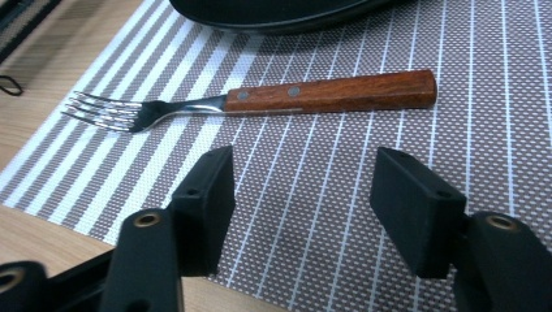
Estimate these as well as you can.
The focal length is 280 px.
### What would you say the width of the wooden handle is, in millimetres? Return JSON.
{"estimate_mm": 14}

### How long do you think the wooden handle is, in millimetres? Return JSON.
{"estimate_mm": 98}

